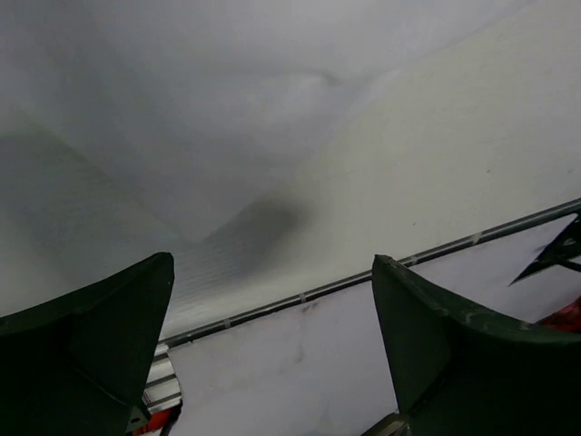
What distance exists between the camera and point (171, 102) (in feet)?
0.40

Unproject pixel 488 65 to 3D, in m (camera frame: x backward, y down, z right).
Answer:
(-0.172, -0.076, 0.100)

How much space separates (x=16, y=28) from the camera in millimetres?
93

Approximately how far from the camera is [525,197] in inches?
11.22

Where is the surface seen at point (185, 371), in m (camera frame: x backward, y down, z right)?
(-0.238, 0.101, -0.066)

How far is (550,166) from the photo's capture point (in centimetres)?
26.8

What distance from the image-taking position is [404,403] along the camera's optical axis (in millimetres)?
109

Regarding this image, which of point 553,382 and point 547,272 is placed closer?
point 553,382

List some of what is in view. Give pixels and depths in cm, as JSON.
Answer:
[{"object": "metal rail", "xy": [360, 278], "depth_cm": 25.7}, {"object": "white cloth", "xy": [182, 118], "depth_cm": 12.7}]

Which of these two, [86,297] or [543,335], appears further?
[86,297]

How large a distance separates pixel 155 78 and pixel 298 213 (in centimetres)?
9.6

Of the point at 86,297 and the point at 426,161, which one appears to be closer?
the point at 86,297

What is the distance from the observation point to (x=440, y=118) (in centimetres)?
18.3

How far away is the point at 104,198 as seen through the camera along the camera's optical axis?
0.444 ft

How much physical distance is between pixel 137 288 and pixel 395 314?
0.09 m

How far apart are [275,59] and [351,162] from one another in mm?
68

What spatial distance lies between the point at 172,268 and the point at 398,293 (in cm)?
9.3

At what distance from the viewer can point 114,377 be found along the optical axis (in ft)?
0.33
